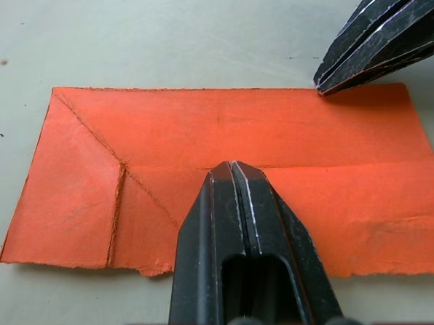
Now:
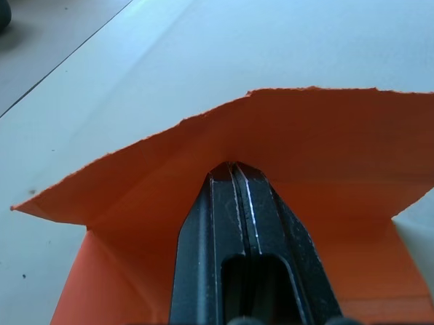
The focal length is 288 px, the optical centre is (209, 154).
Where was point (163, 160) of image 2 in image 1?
moved
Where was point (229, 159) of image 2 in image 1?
moved
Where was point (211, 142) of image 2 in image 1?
moved
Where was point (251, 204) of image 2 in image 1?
on the gripper
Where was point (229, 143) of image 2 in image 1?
moved
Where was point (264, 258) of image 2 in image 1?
on the gripper
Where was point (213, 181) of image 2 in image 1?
on the gripper
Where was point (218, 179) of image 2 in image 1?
on the gripper
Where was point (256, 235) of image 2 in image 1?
on the gripper
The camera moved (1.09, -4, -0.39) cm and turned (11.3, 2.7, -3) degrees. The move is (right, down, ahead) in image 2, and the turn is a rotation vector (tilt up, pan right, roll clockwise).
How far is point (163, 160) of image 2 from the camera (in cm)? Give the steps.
In image 1: it moved, so can't triangulate
Estimated depth ≈ 8.9 cm
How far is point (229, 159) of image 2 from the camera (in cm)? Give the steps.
In image 1: it moved, so can't triangulate
Estimated depth ≈ 9.4 cm
